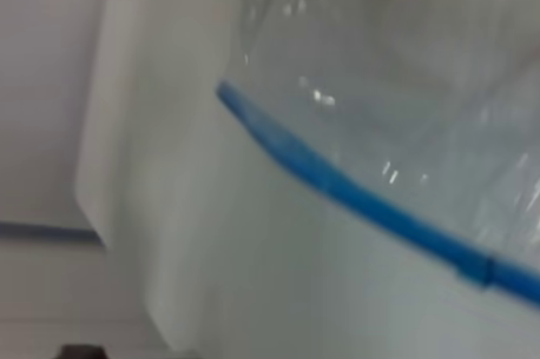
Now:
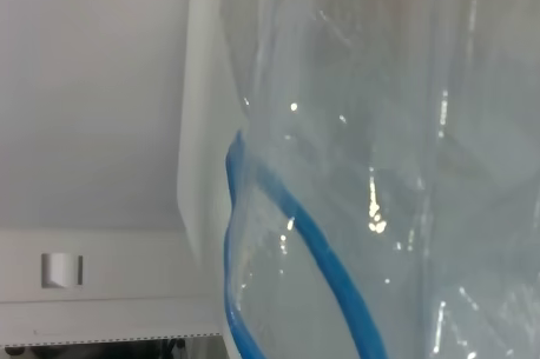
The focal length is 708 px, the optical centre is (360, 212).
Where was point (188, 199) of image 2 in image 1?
[94, 197]
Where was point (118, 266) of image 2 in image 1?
out of view
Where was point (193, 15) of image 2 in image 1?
[114, 28]
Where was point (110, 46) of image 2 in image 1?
[20, 50]
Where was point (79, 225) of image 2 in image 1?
out of view
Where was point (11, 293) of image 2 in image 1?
out of view
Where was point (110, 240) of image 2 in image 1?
out of view
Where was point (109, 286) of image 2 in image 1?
out of view
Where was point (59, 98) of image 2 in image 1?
out of view
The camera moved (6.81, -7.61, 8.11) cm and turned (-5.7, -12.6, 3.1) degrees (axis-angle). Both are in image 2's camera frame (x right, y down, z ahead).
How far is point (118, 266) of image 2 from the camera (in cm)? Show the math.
Match in image 1: out of view, so can't triangulate
Estimated depth: about 155.9 cm
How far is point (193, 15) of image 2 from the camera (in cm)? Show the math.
Match in image 1: (114, 28)
Lens distortion: small
Corrected for the turn = (114, 28) rotated by (5.7, 12.6, -3.1) degrees = (263, -29)
Parallax in x = 263 - 193 = 70 px
Pixels from centre = 263 - 360 = -97 px
Depth = (focal length * move right - pixels from centre * move ahead) / parallax = (708 * 6.81 - (-97) * 8.11) / 70 = (4821.48 - (-786.67)) / 70 = 5608.15 / 70 = 80.1 cm
